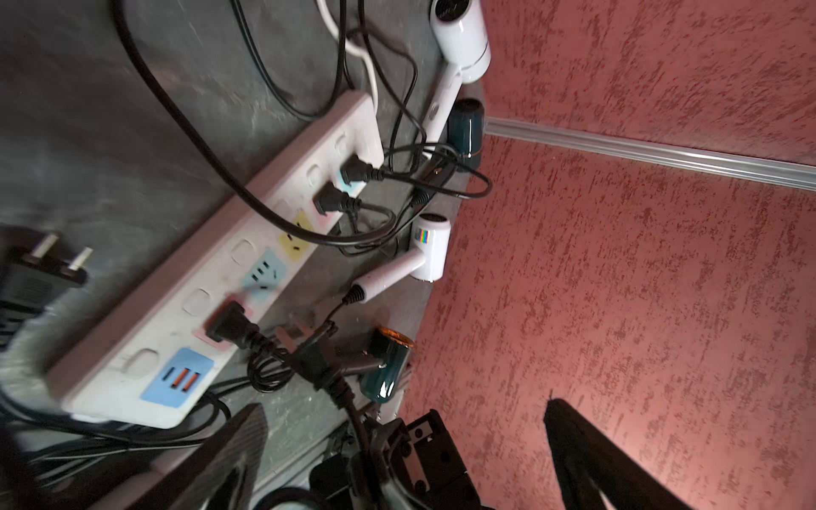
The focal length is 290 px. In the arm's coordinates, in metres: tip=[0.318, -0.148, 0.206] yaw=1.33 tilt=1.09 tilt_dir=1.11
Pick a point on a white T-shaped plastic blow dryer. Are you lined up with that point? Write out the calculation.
White T-shaped plastic blow dryer: at (457, 18)
Spot straight below the gripper: (113, 243)
Error right in the picture ≈ 0.398 m
Error up in the picture ≈ 0.093 m
Picture right, in the arm's axes = (cos(yaw), sin(yaw)) = (cos(1.33), sin(1.33)) = (0.238, 0.971)
Picture up, in the arm's axes = (-sin(yaw), cos(yaw)) = (-0.971, 0.238)
Move = error right × picture right + error up × picture up = 0.398 × (0.238, 0.971) + 0.093 × (-0.971, 0.238) = (0.004, 0.409) m
New position = tip + move = (0.318, -0.148) + (0.004, 0.409) = (0.322, 0.261) m
Length of the move = √(0.004² + 0.409²) = 0.409 m
Lined up (within 0.02 m)? 0.409 ≥ 0.02, so no
